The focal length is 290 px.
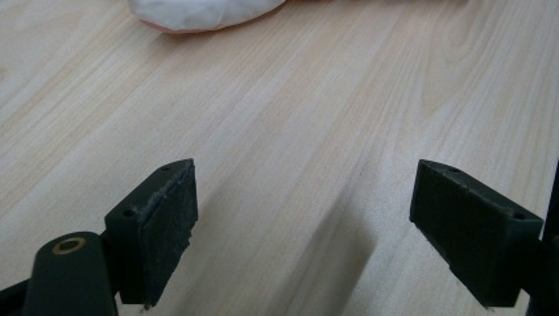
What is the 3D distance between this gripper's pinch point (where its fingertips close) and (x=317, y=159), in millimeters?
16

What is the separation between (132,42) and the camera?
0.135 meters

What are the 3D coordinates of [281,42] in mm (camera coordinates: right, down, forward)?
(1, -59, 146)

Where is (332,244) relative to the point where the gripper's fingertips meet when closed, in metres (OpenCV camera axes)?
(0.012, 0.027, 0.001)

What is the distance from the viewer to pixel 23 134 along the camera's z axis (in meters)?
0.113

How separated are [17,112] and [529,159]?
0.233 metres

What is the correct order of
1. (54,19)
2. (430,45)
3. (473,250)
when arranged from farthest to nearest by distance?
1. (430,45)
2. (54,19)
3. (473,250)

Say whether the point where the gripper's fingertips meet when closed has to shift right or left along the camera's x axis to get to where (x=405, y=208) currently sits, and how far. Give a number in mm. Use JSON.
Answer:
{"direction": "right", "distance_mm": 45}

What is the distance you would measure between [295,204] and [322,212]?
11 millimetres

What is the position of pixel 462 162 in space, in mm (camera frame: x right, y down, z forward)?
(87, 2, 136)

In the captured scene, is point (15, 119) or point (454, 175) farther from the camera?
point (15, 119)

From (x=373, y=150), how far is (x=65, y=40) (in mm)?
150

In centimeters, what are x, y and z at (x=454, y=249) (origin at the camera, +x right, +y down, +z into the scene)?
(4.7, 2.5, 7.7)

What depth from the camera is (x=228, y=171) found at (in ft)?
0.391

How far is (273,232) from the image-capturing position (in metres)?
0.113

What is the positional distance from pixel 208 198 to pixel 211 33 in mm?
83

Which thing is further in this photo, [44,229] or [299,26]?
[299,26]

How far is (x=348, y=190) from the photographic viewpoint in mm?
123

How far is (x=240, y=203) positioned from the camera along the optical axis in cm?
11.5

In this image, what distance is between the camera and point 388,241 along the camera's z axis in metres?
0.118

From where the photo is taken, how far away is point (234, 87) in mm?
133

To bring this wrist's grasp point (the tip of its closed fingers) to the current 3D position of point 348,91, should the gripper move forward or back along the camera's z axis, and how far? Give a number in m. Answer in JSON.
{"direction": "forward", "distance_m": 0.027}

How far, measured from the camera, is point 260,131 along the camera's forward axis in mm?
127

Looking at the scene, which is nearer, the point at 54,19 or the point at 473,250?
the point at 473,250

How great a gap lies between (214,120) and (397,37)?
0.111 metres

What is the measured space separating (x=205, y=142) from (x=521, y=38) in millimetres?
195

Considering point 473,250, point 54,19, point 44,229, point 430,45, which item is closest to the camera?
point 473,250
